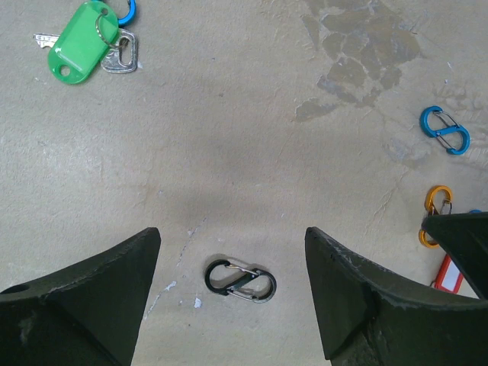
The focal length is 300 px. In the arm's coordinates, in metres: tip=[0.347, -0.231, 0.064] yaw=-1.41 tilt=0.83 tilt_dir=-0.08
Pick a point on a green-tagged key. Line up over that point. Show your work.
Green-tagged key: pixel (80, 47)
Where the gripper would land: (216, 221)
Gap right in the picture ~ -0.077 m
Gap up in the picture ~ 0.100 m
Picture right, in the arm's axes = (cos(yaw), sin(yaw)) = (cos(-1.41), sin(-1.41)) = (0.160, -0.987)
Picture up, in the arm's axes = (-sin(yaw), cos(yaw)) = (0.987, 0.160)
Move = gap right * picture right + gap up * picture up = -0.077 * (0.160, -0.987) + 0.100 * (0.987, 0.160) = (0.086, 0.092) m
Goal = tip + move = (0.347, -0.231) + (0.086, 0.092) = (0.433, -0.139) m
Distance to move = sqrt(0.086**2 + 0.092**2) = 0.126 m
Lined up before moving (within 0.02 m)? 0.126 >= 0.02, so no
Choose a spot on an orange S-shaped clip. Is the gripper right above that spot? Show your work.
Orange S-shaped clip: pixel (431, 209)
Where the gripper would land: (216, 221)
Gap right in the picture ~ 0.176 m
Gap up in the picture ~ 0.003 m
Picture right, in the arm's axes = (cos(yaw), sin(yaw)) = (cos(-1.41), sin(-1.41)) = (0.160, -0.987)
Picture up, in the arm's axes = (-sin(yaw), cos(yaw)) = (0.987, 0.160)
Move = gap right * picture right + gap up * picture up = 0.176 * (0.160, -0.987) + 0.003 * (0.987, 0.160) = (0.031, -0.173) m
Goal = tip + move = (0.347, -0.231) + (0.031, -0.173) = (0.378, -0.404) m
Distance to move = sqrt(0.031**2 + (-0.173)**2) = 0.176 m
Lined up (within 0.02 m)? 0.176 >= 0.02, so no
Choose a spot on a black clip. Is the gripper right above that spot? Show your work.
Black clip: pixel (252, 274)
Where the gripper would land: (216, 221)
Gap right in the picture ~ 0.024 m
Gap up in the picture ~ -0.037 m
Picture right, in the arm's axes = (cos(yaw), sin(yaw)) = (cos(-1.41), sin(-1.41)) = (0.160, -0.987)
Picture up, in the arm's axes = (-sin(yaw), cos(yaw)) = (0.987, 0.160)
Move = gap right * picture right + gap up * picture up = 0.024 * (0.160, -0.987) + (-0.037) * (0.987, 0.160) = (-0.033, -0.030) m
Goal = tip + move = (0.347, -0.231) + (-0.033, -0.030) = (0.314, -0.261) m
Distance to move = sqrt((-0.033)**2 + (-0.030)**2) = 0.045 m
Lined up (within 0.02 m)? 0.045 >= 0.02, so no
